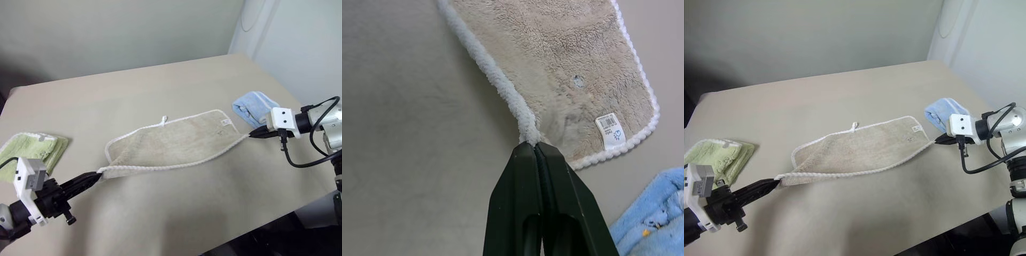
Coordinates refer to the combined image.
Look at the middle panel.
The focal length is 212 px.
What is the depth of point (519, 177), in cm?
6.7
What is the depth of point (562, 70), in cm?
15.9
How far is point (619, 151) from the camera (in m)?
0.173
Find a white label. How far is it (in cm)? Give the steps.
Location: (610, 131)
Opposite edges: (605, 115), (616, 146)
Apparent size = sqrt((616 - 605)^2 + (146 - 115)^2) = 33 px
True size: about 2.8 cm
Depth = focal length * true size / apparent size = 212 * 2.8 / 33 = 18.0 cm
